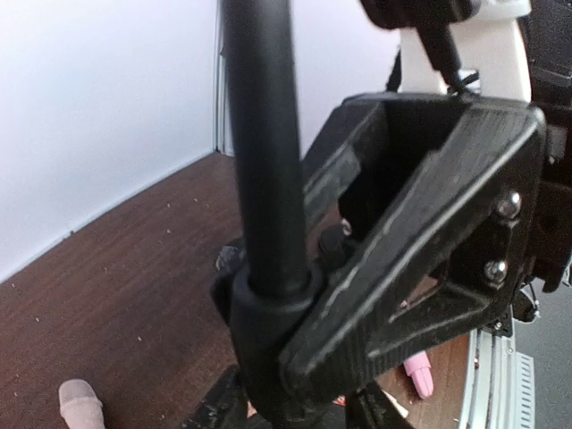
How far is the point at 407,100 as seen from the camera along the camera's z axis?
3.33 inches

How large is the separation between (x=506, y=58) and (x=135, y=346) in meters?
0.429

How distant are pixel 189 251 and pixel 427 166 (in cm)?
47.4

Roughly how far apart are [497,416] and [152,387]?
1.444 ft

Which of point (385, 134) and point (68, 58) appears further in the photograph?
point (68, 58)

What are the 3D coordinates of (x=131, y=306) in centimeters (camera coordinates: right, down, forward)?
(-23.1, 11.8, 37.7)

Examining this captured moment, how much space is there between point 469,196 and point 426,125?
0.039 metres

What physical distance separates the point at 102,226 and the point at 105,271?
0.130 meters

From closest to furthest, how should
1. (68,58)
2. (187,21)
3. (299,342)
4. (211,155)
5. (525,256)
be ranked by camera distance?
(299,342), (525,256), (68,58), (187,21), (211,155)

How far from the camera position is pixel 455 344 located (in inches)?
14.92

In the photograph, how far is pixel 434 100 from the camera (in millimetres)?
78

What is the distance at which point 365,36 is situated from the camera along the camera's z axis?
1.773ft

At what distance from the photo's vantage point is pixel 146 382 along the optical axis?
0.292 metres

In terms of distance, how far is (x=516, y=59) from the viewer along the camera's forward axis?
64 millimetres

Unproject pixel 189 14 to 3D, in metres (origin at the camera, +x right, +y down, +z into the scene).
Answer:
(-0.244, -0.491, 0.564)

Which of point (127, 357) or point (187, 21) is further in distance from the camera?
point (187, 21)

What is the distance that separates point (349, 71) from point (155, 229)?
520mm

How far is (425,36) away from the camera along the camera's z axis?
0.078m

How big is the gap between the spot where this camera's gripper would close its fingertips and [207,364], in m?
0.283

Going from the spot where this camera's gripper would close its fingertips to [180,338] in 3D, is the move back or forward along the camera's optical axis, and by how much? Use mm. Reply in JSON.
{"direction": "forward", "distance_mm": 258}

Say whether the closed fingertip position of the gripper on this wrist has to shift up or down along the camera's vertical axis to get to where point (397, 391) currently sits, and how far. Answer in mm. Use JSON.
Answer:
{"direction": "down", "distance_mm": 156}

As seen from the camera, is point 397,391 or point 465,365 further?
point 465,365

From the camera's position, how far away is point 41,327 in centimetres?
31.1

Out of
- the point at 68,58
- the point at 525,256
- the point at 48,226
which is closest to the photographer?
the point at 525,256

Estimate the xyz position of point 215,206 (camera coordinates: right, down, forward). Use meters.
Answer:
(-0.157, -0.035, 0.597)

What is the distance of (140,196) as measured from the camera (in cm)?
60.0

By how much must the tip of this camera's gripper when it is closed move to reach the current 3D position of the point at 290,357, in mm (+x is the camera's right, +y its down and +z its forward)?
(-2, -29, -43)
